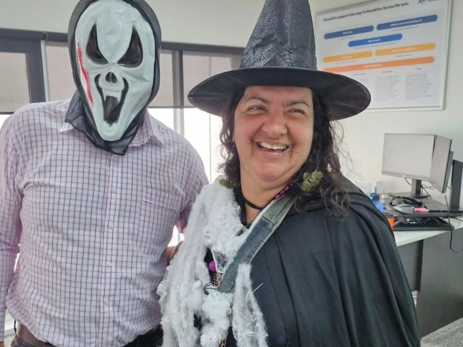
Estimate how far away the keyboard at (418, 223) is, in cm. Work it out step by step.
Edges: (392, 225), (451, 225)
Actual span ≈ 36.5 cm
Span in pixels = 451 - 392 = 59 px
Focal length ≈ 510 px
Distance = focal length × actual span / span in pixels = 510 × 36.5 / 59 = 315.5 cm
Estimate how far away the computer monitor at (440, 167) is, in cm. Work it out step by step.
Edges: (445, 137), (437, 190)
Actual span ≈ 35.7 cm
Span in pixels = √((445 - 437)² + (190 - 137)²) = 54 px
Distance = focal length × actual span / span in pixels = 510 × 35.7 / 54 = 337.2 cm
